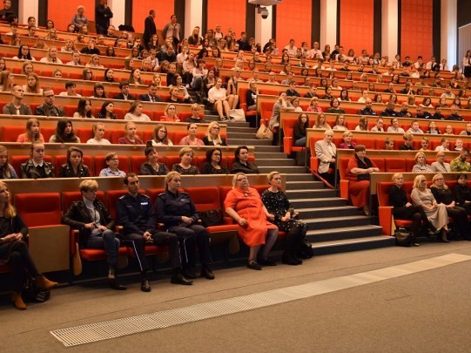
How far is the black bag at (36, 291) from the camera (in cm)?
389.5
